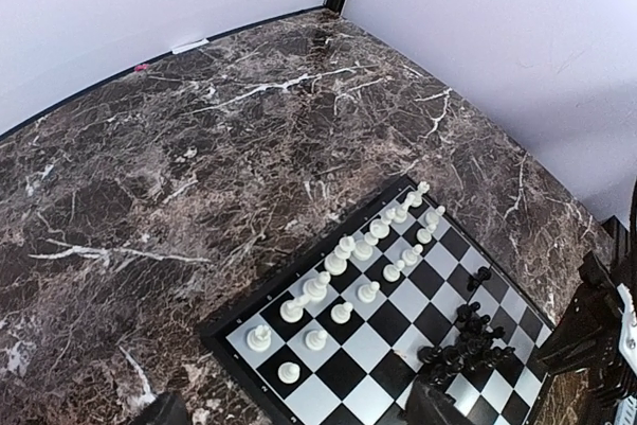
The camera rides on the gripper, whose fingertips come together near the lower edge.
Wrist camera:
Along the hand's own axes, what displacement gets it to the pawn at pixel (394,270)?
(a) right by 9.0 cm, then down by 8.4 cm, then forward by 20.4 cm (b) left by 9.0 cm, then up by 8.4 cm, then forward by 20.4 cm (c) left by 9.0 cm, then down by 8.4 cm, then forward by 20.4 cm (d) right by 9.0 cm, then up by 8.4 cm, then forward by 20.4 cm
(a)
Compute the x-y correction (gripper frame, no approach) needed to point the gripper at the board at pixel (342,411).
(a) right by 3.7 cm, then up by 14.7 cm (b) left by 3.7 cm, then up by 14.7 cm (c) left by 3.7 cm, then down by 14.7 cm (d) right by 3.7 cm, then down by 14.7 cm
(d)
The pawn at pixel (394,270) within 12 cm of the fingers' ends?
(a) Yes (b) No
(b)
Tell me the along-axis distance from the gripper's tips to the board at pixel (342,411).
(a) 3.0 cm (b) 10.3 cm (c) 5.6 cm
(b)
